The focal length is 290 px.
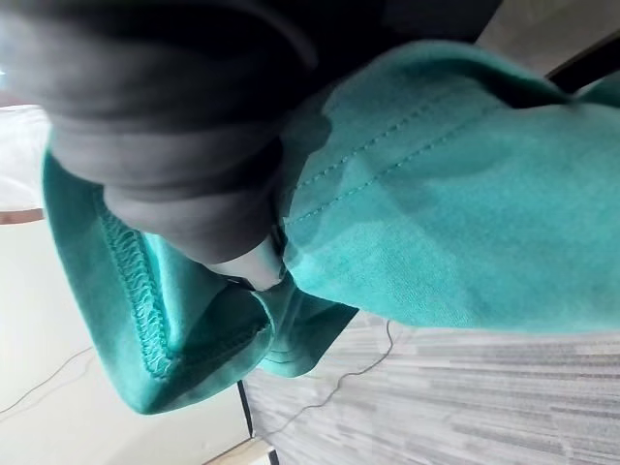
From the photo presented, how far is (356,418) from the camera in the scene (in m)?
1.24

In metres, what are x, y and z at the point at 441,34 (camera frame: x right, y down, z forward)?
(0.033, -0.049, 0.069)

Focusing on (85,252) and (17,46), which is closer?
(17,46)

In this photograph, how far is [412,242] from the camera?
6.8 centimetres

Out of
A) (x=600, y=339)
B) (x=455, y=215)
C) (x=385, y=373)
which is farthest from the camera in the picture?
(x=385, y=373)

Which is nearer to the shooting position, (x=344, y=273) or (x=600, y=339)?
(x=344, y=273)

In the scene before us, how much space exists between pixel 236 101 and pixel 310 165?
0.077 feet

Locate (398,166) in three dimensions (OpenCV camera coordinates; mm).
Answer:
(22, -17, 65)

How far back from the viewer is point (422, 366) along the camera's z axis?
88.5 centimetres

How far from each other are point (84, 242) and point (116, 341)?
26 millimetres

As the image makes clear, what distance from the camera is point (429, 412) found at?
0.90 metres

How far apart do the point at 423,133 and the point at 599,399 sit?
0.78m

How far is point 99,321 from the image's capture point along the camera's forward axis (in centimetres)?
7.2

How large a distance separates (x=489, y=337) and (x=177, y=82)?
0.84 m

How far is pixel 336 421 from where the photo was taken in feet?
4.59

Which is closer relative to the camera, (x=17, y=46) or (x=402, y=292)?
(x=17, y=46)

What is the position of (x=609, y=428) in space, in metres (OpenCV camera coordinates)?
(0.572, 0.343, 0.525)

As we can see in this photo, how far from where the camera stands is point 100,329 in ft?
0.24

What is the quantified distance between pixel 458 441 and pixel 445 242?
1028 millimetres

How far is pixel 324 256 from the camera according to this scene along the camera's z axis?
77 mm

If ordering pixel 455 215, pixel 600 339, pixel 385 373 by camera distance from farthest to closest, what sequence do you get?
pixel 385 373 → pixel 600 339 → pixel 455 215

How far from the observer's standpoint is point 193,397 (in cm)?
8.5

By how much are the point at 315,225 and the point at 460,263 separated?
0.04 m
